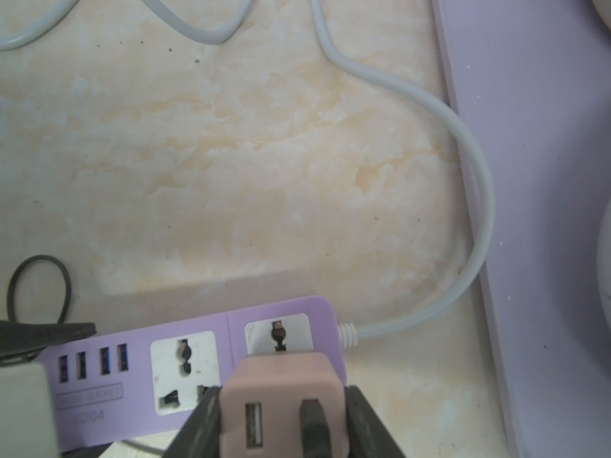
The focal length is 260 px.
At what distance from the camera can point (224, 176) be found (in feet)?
0.551

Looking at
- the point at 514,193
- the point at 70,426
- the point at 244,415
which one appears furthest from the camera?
the point at 514,193

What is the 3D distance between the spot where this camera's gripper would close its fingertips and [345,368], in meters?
0.033

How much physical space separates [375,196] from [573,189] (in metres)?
0.122

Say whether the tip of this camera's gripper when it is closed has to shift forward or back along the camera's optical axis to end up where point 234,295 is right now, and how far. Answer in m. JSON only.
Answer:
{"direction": "forward", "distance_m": 0.062}

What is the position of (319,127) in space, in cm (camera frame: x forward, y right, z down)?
(17.8, 0.8, -6.4)

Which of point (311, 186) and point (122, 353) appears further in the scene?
point (311, 186)

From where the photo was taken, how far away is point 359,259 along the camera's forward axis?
165 millimetres

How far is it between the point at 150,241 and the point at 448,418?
20.5 cm

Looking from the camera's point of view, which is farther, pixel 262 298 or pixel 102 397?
pixel 262 298

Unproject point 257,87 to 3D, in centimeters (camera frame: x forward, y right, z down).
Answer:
(18.0, -3.4, -9.2)

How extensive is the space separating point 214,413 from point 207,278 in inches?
3.58

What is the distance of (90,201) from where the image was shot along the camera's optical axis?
6.30 inches

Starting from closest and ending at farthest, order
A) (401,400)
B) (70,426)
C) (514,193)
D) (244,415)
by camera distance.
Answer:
1. (244,415)
2. (70,426)
3. (401,400)
4. (514,193)

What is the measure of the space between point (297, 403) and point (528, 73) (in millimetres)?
239

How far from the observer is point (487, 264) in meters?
0.167

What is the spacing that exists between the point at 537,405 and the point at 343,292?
122mm

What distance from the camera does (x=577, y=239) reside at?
17.2 centimetres

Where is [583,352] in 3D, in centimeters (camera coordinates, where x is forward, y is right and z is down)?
(16.2, 15.9, 6.6)

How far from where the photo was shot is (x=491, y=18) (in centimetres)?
19.6

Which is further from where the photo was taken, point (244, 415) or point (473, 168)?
point (473, 168)

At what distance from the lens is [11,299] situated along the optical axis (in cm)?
14.5

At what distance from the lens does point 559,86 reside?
0.619ft

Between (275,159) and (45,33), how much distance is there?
0.198 m

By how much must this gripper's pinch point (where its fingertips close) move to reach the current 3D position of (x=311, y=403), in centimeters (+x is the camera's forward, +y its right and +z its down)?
(-2.1, 1.0, -0.7)

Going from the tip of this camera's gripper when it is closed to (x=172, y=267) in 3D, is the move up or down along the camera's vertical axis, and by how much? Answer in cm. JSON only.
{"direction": "up", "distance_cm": 3.0}

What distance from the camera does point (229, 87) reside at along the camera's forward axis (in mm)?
179
